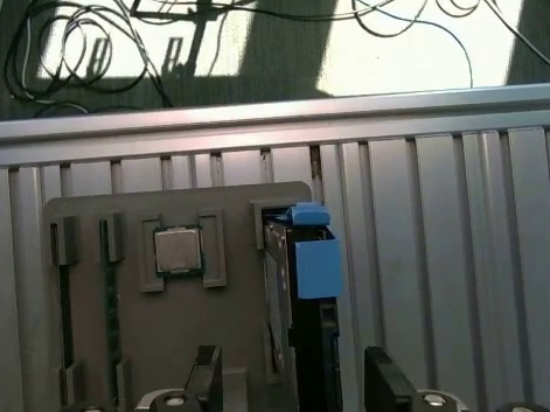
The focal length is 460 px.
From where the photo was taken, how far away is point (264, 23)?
3.984 ft

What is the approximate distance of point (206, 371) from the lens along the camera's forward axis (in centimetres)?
12.8

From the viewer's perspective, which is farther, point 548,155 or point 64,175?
point 548,155

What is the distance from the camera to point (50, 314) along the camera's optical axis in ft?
1.137

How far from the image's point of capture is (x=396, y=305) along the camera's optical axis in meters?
0.380

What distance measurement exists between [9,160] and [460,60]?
1.209 meters

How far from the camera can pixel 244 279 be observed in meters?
0.360

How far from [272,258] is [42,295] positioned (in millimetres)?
202

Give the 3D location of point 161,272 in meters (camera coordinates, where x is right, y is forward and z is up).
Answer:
(-0.085, 0.348, -0.050)

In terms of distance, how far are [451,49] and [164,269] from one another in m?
1.171

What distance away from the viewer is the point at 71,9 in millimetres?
1182

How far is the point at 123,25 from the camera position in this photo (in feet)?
3.902

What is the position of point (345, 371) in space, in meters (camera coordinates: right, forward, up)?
(0.056, 0.377, -0.133)

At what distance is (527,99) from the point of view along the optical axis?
38.5cm

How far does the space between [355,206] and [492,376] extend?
17.9 centimetres

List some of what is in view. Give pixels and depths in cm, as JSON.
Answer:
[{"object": "grey holder", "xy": [173, 320], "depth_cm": 35.7}, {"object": "disk", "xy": [311, 272], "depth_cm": 21.4}]

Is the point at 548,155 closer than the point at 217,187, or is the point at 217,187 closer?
the point at 217,187
